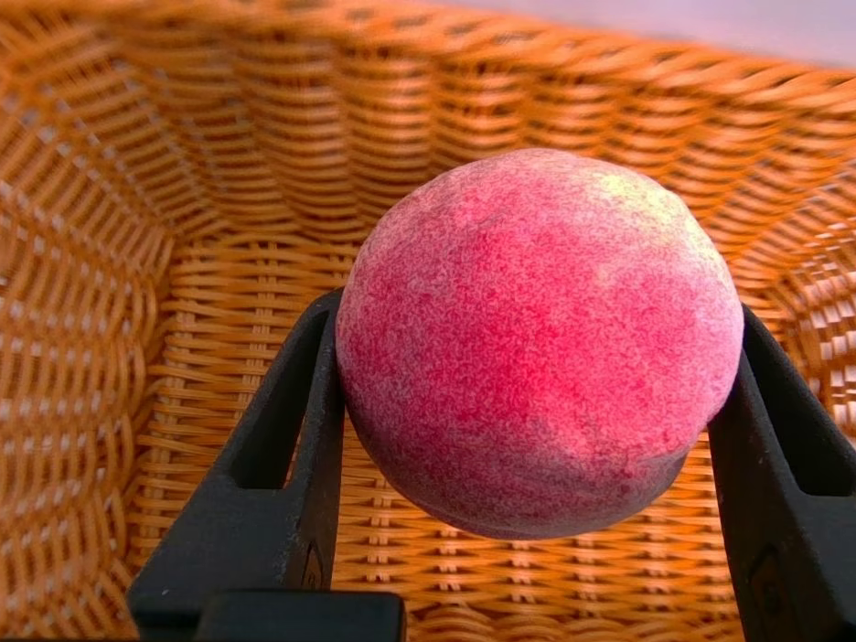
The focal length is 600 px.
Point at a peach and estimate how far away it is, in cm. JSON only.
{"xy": [540, 318], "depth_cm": 8.5}
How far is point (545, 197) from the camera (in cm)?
9.2
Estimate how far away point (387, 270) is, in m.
0.10
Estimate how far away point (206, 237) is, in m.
0.20
